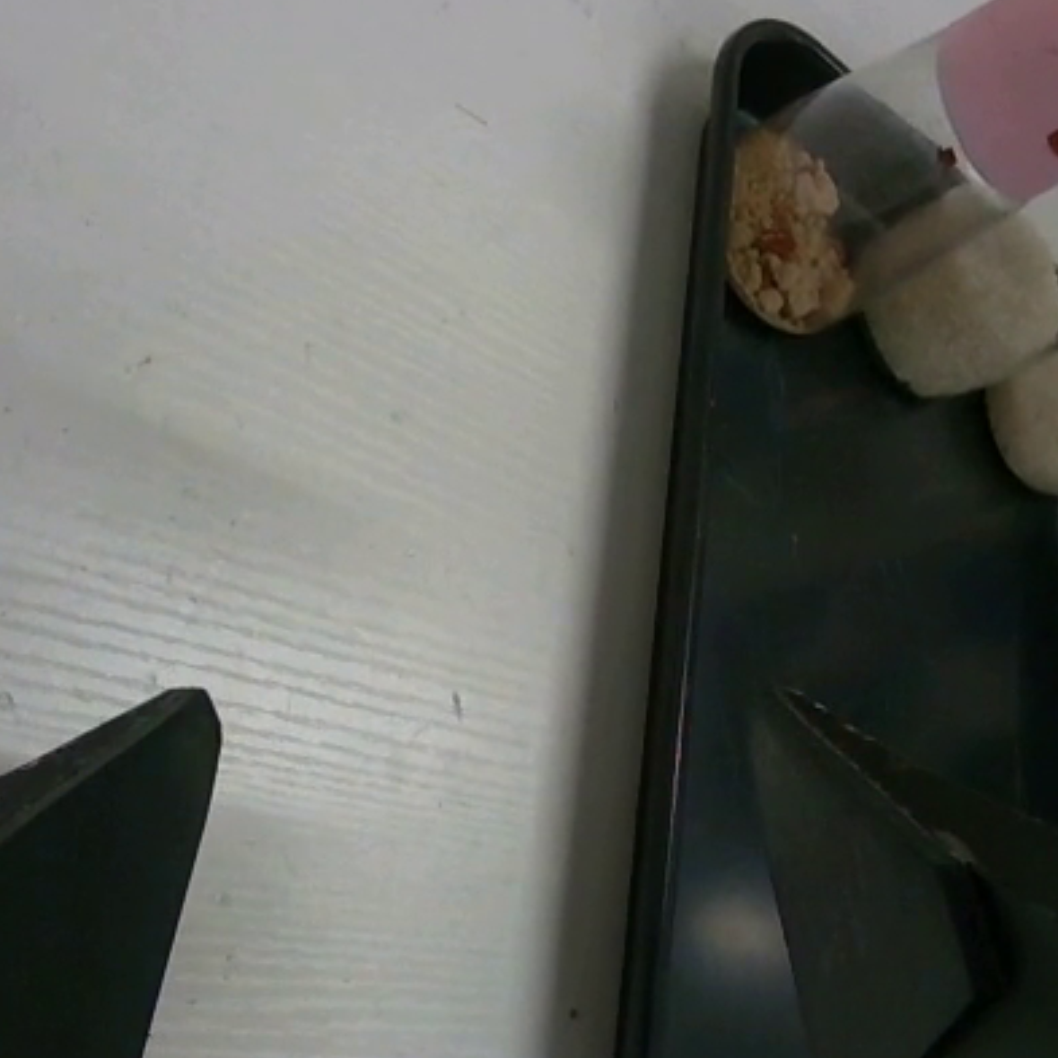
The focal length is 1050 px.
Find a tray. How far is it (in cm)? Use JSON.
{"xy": [857, 553], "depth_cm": 32.7}
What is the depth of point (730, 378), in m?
0.305
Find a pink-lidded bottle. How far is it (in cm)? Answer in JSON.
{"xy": [927, 144], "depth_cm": 26.2}
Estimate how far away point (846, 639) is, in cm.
31.5
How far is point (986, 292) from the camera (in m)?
0.321
